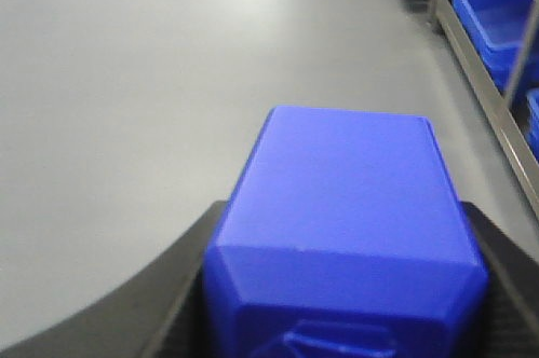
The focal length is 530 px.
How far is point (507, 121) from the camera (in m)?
1.408
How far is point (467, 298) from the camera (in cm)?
8.7
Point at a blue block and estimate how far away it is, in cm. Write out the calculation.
Position in the image: (341, 260)
Endpoints: (210, 245), (475, 245)
Apparent size = 475 − 210 = 265 px
Real size ≈ 4.6 cm
Depth = focal length × real size ÷ apparent size = 530 × 4.6 ÷ 265 = 9.2 cm
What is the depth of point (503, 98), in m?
1.424
